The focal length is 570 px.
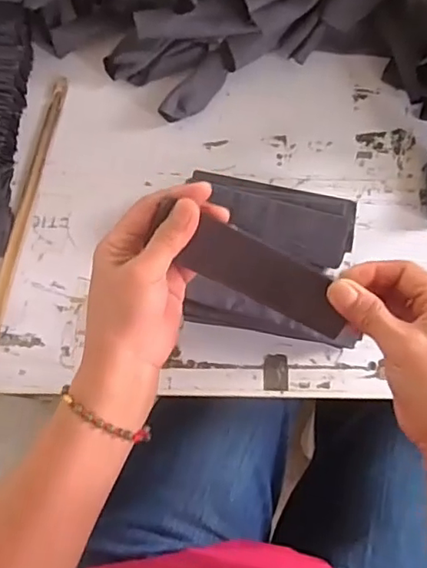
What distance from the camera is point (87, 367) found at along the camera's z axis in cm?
37.5

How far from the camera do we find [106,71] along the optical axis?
568 millimetres

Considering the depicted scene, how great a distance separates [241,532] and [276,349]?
19.2cm

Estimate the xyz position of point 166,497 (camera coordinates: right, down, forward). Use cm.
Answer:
(-4.4, 19.8, 53.3)

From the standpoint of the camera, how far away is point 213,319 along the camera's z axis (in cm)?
49.7

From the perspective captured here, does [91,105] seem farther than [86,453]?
Yes

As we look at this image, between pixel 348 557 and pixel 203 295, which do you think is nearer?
pixel 203 295

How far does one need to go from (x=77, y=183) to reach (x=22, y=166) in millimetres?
59

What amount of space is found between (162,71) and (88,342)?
31.8 centimetres

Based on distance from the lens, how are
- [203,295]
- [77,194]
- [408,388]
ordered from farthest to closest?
[77,194] > [203,295] > [408,388]

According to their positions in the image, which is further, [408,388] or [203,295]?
[203,295]

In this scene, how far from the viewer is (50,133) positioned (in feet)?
1.849

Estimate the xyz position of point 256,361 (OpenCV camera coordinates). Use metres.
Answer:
(0.039, 0.071, 0.521)

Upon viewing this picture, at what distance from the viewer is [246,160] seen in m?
0.568

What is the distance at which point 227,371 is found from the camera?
518 millimetres

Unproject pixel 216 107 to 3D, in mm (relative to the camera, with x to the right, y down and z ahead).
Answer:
(3, -180, 581)

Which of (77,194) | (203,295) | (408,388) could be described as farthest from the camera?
(77,194)

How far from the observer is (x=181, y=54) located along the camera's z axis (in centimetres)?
56.2

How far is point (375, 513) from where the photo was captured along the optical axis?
56.8cm

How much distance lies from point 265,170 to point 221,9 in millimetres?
156

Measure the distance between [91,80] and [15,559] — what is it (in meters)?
0.441

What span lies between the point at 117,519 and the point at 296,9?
511mm

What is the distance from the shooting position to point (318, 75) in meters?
0.590
